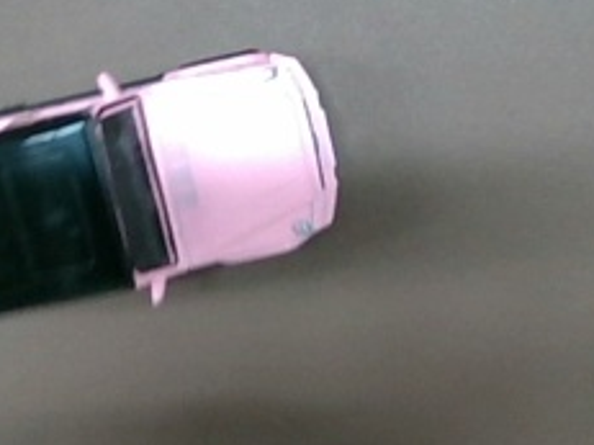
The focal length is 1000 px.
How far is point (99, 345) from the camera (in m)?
0.28
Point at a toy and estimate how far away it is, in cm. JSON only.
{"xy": [176, 173], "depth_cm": 24.0}
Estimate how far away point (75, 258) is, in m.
0.23
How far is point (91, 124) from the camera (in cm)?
22.4
